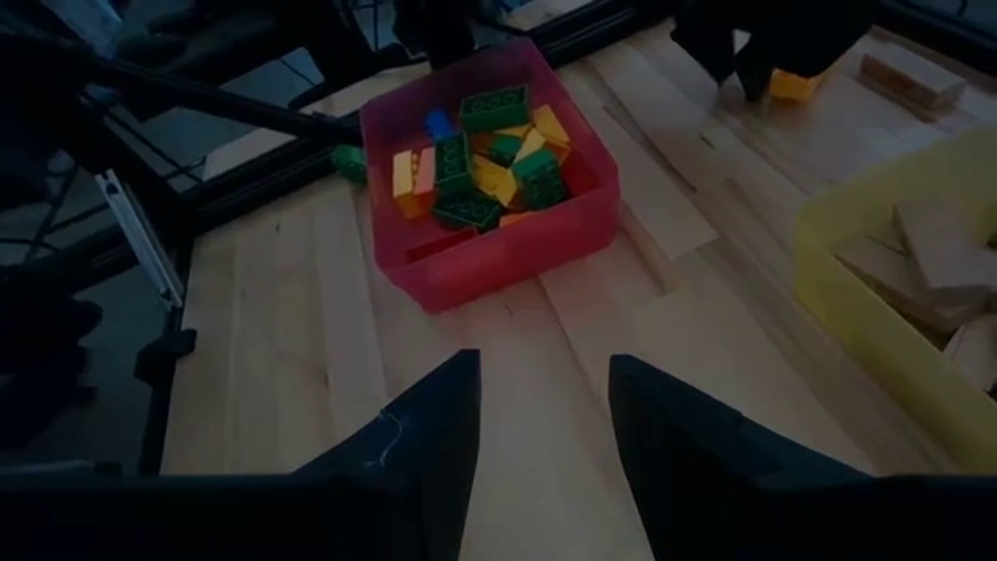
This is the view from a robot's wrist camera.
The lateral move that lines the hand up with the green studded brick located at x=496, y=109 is 1.8 centimetres to the left.
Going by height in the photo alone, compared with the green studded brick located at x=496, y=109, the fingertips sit lower.
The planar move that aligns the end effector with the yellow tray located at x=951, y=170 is 26.3 centimetres to the right and 1.2 centimetres up.
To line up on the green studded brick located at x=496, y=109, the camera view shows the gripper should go up.
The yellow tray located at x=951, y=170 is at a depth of 30.7 centimetres.
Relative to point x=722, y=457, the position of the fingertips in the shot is higher.
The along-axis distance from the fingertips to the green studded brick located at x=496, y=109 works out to 39.6 centimetres.
